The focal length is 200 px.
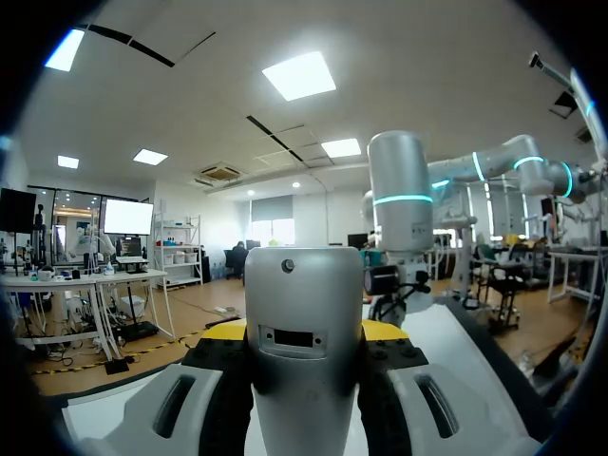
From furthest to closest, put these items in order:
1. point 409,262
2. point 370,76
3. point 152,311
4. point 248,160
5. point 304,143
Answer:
point 248,160
point 304,143
point 152,311
point 370,76
point 409,262

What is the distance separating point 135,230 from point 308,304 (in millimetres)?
2392

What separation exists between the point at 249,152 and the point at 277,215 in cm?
249.1

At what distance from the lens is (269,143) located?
301.4cm

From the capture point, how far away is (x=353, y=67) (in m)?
1.416

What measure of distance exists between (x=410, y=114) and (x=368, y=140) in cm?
94.7

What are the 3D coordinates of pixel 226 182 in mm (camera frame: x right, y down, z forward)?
(-2100, -1338, 4731)

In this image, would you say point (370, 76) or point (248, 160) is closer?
point (370, 76)

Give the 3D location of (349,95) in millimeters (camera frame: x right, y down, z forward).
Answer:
(464, -1604, 1872)

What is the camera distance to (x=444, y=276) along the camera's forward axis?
12.954 feet

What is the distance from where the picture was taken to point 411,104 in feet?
6.104

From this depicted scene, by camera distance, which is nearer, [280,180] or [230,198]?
[280,180]

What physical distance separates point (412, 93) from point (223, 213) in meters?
5.379

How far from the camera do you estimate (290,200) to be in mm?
5463

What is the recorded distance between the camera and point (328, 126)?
2.587 m

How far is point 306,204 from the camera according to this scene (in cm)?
534.2

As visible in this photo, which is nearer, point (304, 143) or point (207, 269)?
point (304, 143)

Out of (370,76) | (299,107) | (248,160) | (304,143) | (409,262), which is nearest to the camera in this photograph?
(409,262)

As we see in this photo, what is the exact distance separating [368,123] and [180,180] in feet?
14.127

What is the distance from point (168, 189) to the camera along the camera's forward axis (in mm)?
4033

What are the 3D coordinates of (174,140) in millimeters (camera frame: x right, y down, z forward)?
(-2081, -1474, 2349)

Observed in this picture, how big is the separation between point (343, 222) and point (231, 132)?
3472 mm

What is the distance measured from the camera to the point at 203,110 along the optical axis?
6.167 feet
